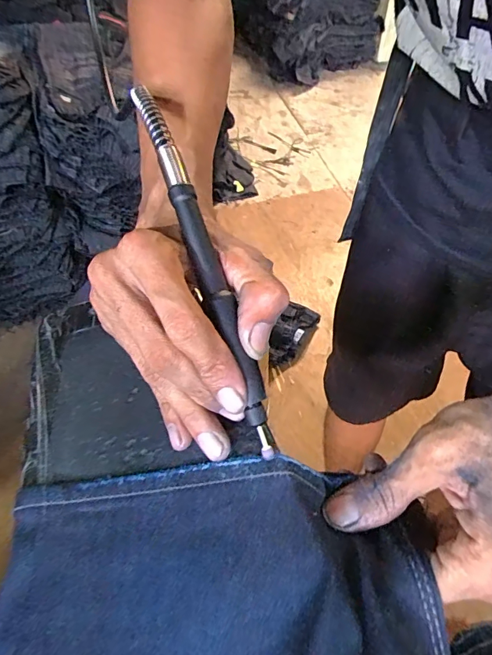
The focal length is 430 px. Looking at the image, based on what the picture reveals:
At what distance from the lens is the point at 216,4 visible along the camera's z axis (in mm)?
339

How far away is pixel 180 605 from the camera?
18.6 cm

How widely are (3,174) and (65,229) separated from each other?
11.26 inches

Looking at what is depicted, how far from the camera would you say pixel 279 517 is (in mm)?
204

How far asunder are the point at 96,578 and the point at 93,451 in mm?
63

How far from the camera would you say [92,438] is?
0.791ft

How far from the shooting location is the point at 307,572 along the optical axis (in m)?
0.19

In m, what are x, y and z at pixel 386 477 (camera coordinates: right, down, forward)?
(0.071, 0.076, 0.219)

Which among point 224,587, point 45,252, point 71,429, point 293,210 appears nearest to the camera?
point 224,587

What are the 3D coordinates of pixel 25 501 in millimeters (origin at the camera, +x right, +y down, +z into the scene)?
(-112, 88, 221)

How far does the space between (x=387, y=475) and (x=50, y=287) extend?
4.874 ft

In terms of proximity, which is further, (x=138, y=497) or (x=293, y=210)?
(x=293, y=210)

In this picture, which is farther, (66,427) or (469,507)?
(66,427)

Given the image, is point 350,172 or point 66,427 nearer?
point 66,427

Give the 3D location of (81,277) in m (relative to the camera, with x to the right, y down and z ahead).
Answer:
(-0.578, -0.174, 1.525)

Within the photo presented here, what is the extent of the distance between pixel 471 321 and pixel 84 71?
1258 mm

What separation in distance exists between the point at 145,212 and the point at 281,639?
0.815ft

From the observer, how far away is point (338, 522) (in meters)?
0.22

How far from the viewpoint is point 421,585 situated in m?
0.19

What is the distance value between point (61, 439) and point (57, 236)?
1321mm

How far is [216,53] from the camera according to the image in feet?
1.10

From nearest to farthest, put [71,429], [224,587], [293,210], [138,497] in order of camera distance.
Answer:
1. [224,587]
2. [138,497]
3. [71,429]
4. [293,210]

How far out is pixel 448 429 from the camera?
20.8 cm
